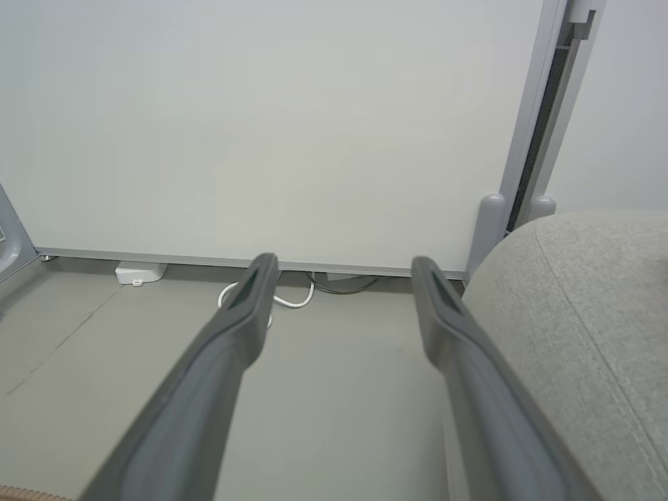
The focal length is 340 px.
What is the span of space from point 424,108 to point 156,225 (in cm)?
54.8

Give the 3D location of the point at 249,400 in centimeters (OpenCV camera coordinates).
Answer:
(-13.1, 23.2, 53.2)

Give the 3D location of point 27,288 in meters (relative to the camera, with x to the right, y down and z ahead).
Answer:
(-0.692, 0.086, 0.771)

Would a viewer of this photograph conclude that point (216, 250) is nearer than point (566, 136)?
No

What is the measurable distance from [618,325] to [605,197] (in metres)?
0.49

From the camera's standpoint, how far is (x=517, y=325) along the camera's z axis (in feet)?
0.76

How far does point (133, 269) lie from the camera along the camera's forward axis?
77.2 cm

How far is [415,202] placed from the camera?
1.946ft

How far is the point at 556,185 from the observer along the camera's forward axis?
1.786ft

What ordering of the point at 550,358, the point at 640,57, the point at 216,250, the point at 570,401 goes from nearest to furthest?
the point at 570,401 < the point at 550,358 < the point at 640,57 < the point at 216,250

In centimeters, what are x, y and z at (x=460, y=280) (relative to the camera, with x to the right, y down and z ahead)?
(27.7, 6.7, 74.6)

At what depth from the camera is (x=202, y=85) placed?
53.1cm

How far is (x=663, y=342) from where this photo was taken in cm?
15.7

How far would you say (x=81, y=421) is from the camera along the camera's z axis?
507 millimetres

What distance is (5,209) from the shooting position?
28.07 inches

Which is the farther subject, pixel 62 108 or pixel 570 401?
pixel 62 108

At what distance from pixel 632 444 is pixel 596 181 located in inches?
21.00

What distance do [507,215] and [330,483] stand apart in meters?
0.50

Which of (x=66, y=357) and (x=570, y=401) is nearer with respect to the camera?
(x=570, y=401)

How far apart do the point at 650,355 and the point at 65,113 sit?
80.3 cm

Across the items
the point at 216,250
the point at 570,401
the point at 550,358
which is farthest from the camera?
the point at 216,250

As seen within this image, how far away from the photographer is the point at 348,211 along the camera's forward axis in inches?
24.35

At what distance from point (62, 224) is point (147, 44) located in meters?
0.44
